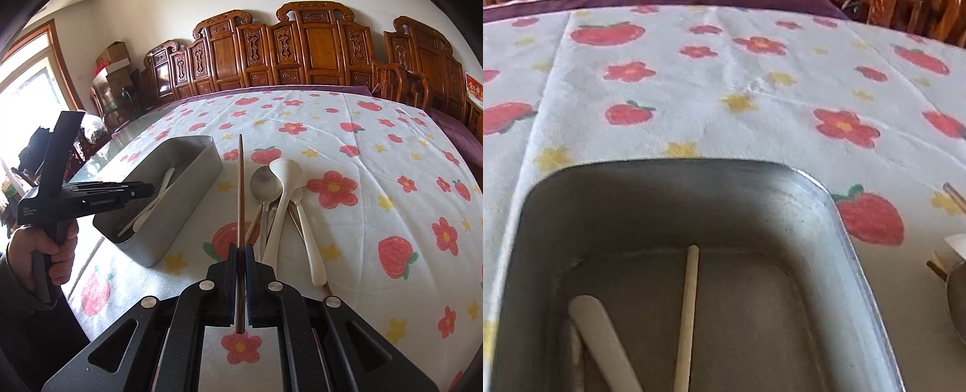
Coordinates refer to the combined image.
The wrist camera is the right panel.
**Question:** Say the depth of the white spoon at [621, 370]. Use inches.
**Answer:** 6.4 inches.

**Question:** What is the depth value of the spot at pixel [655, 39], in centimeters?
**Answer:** Around 46.3 centimeters.

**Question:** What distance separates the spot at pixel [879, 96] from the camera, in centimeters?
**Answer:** About 41.3 centimeters.

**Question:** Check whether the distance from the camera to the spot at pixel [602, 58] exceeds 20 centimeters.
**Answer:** Yes

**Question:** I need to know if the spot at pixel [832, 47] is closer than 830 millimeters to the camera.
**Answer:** Yes

